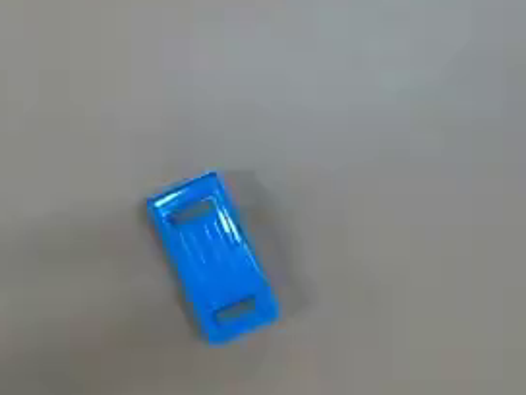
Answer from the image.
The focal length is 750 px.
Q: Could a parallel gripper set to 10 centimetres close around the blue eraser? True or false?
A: True
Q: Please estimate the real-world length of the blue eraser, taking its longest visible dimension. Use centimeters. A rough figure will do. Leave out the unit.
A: 11
